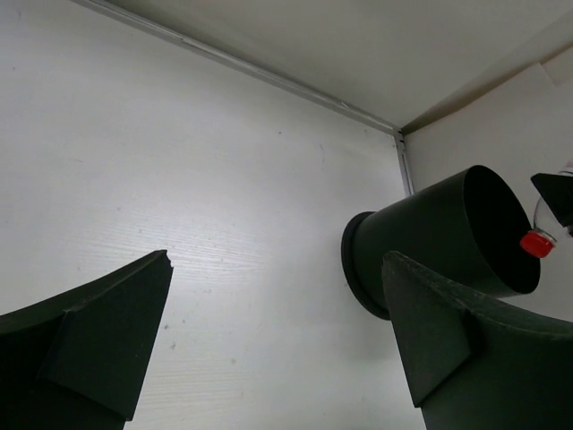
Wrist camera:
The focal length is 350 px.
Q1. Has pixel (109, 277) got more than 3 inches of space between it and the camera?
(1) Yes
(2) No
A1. (1)

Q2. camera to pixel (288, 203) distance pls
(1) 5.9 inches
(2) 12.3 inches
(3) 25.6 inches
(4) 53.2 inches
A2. (3)

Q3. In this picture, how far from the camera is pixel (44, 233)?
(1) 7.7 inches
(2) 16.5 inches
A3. (2)

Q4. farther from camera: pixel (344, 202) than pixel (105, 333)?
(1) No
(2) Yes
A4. (2)

